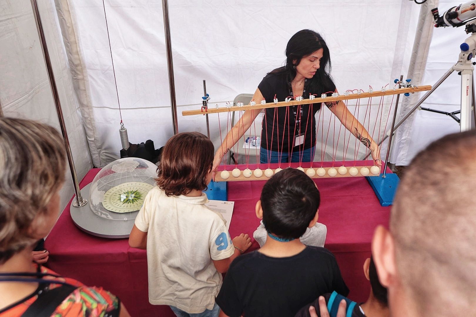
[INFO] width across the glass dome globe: 0.4 meters
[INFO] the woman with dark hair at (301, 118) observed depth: 2.8 meters
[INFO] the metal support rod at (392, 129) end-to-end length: 0.6 meters
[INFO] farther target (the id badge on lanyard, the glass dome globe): The id badge on lanyard
